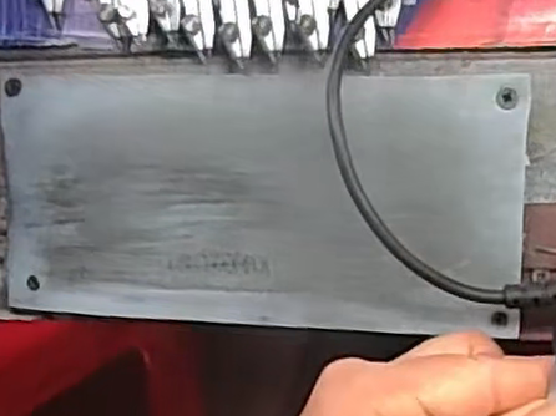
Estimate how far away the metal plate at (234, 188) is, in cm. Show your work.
Edges: (7, 198), (524, 208)
Physical size ≈ 19.4 cm
Apparent size = √((524 - 7)² + (208 - 198)²) = 517 px
Focal length ≈ 870 px
Depth = focal length × physical size / apparent size = 870 × 19.4 / 517 = 32.6 cm
